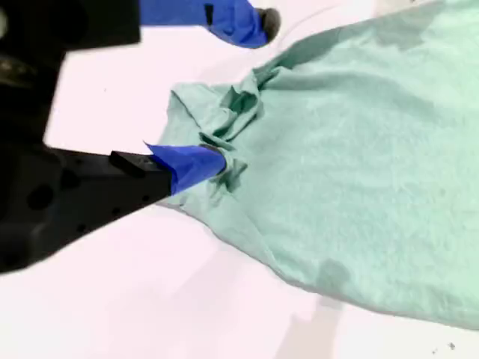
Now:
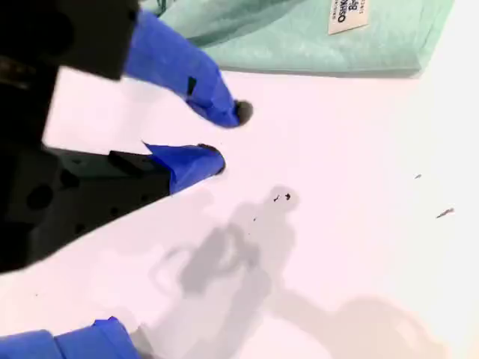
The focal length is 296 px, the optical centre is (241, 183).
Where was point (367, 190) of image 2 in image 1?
out of view
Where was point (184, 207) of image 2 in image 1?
[295, 341]
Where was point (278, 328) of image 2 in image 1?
out of view
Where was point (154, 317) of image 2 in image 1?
out of view
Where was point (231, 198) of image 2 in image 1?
[365, 322]
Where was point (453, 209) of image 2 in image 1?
out of view
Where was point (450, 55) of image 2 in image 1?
out of view
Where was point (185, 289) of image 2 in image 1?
out of view
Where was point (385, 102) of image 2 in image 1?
out of view
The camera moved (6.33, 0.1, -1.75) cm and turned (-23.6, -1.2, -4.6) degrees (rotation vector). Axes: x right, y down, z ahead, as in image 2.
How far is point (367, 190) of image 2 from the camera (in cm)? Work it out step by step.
In image 1: out of view, so can't triangulate
Depth ≈ 12.8 cm
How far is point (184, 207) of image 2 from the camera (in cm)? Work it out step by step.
In image 1: (295, 341)
Lens distortion: small
With the camera's turn undone = (295, 341) rotated by (23.6, 1.2, 4.6) degrees = (288, 210)
Shift in x = 288 − 184 = 104 px
Pixels from centre = 288 − 241 = 47 px
Depth = (focal length × move right − pixels from centre × move ahead) ÷ shift = (296 × 6.33 − 47 × (-1.75)) ÷ 104 = (1873.68 − (-82.25)) ÷ 104 = 1955.93 ÷ 104 = 18.8 cm
